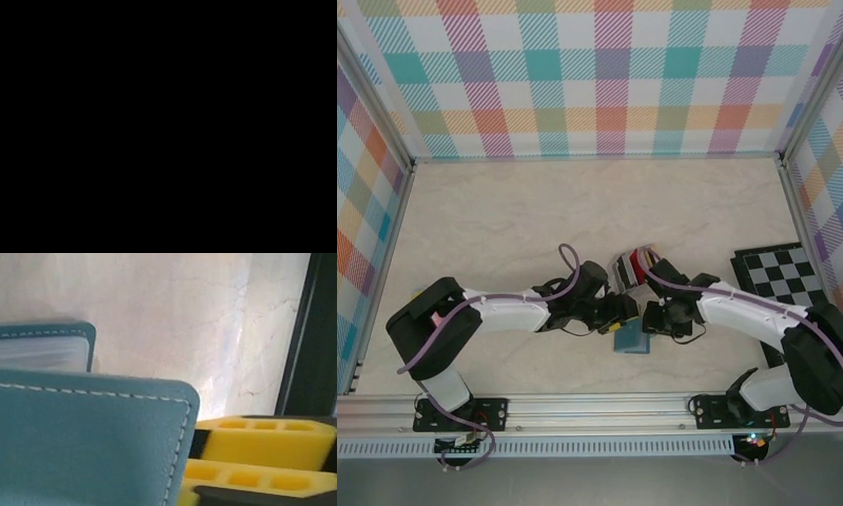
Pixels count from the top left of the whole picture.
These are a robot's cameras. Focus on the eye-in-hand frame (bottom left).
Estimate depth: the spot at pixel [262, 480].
around 0.125 meters

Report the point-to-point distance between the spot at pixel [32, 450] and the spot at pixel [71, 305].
around 0.065 meters

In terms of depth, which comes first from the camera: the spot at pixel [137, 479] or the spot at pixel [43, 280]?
the spot at pixel [137, 479]

